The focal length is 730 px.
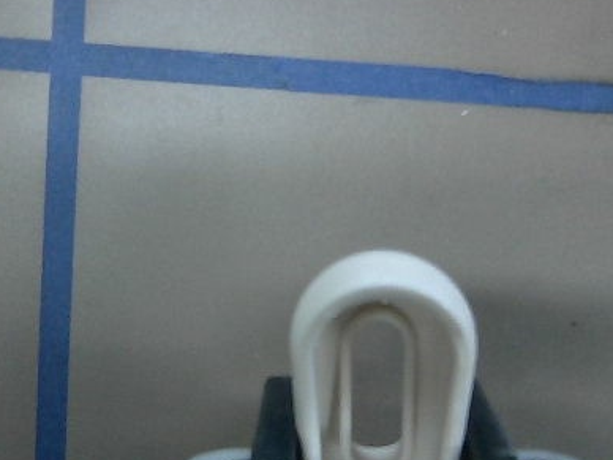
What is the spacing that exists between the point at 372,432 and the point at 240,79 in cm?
12.0

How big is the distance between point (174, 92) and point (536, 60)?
112 mm

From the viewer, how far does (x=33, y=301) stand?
23.4cm

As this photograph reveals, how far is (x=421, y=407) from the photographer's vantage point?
14.7cm

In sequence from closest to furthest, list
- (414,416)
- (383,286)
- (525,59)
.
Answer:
(383,286)
(414,416)
(525,59)

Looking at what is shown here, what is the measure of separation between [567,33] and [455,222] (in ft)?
0.22

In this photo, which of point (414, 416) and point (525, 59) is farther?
point (525, 59)

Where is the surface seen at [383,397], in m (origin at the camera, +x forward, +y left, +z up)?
(0.232, -0.025, -0.054)

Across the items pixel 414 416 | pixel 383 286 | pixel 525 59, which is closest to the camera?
pixel 383 286

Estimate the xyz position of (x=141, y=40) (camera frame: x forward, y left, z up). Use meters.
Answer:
(0.230, 0.051, 0.059)

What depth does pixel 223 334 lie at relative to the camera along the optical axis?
0.761ft

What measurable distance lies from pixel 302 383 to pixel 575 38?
152 millimetres

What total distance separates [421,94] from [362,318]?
0.10 meters

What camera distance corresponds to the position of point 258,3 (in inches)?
9.00

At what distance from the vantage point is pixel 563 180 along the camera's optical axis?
0.23 m

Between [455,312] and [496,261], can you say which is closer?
[455,312]

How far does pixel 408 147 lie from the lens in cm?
22.8

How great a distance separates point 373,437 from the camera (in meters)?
0.23

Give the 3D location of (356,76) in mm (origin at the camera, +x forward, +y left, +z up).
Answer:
(228, -15, 47)

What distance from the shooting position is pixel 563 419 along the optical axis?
0.23 m

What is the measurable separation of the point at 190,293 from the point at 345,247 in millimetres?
51

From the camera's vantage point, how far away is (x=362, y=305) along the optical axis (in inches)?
5.49
